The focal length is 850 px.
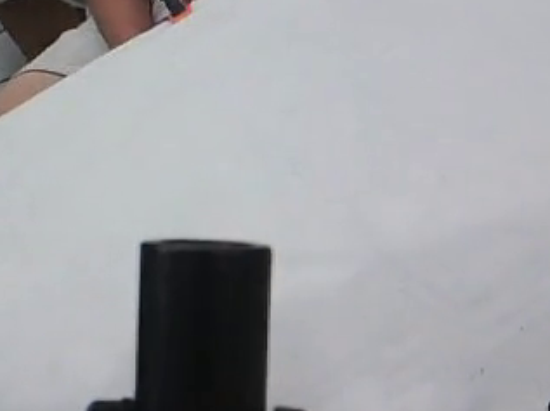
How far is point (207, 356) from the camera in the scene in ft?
0.370

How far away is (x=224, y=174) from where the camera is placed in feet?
1.542

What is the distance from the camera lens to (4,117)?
0.623 m

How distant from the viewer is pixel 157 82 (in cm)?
57.7

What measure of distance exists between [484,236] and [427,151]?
0.069 metres

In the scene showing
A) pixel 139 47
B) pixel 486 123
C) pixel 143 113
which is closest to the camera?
pixel 486 123

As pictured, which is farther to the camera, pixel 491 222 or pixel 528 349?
pixel 491 222

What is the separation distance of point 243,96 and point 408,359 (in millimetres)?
238

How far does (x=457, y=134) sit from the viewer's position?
1.399 feet

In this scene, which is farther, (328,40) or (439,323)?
(328,40)

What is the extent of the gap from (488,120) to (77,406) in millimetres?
237

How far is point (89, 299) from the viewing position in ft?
1.409

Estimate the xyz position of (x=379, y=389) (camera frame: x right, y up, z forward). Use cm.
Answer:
(3.9, -7.0, 32.7)

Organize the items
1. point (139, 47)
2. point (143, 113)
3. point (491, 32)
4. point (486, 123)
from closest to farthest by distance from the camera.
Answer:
point (486, 123) < point (491, 32) < point (143, 113) < point (139, 47)

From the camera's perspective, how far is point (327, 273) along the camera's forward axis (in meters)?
0.385

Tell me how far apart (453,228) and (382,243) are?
0.031 meters

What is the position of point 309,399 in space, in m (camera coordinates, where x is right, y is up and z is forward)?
(0.014, -0.076, 0.334)

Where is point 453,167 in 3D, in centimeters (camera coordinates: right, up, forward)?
(8.3, 1.7, 40.9)

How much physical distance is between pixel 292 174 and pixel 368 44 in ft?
0.373

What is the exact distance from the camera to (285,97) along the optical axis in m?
0.505

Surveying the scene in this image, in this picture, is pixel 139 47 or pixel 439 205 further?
pixel 139 47

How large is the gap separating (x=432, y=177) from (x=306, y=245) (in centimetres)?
6.7

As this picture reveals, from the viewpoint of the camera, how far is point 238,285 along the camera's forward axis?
11.6 centimetres
